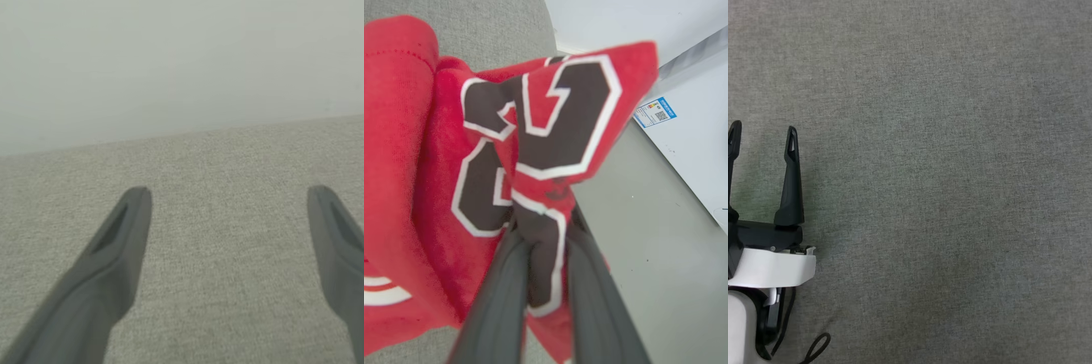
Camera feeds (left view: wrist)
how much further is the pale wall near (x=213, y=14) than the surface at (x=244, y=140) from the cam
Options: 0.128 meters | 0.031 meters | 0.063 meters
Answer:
0.128 meters
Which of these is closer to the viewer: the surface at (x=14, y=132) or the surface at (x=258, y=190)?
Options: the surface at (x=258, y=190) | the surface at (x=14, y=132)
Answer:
the surface at (x=258, y=190)
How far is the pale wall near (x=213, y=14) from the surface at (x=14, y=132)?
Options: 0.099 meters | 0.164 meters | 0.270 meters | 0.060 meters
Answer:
0.270 meters
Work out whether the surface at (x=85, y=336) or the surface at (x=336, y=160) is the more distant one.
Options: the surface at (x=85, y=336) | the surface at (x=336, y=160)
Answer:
the surface at (x=336, y=160)
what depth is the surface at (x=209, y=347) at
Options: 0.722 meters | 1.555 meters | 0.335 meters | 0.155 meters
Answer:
0.155 meters
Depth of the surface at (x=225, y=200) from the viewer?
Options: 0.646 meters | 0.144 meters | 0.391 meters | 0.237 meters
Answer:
0.237 meters
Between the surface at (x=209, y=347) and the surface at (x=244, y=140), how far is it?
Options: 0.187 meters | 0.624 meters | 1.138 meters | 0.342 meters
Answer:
0.187 meters
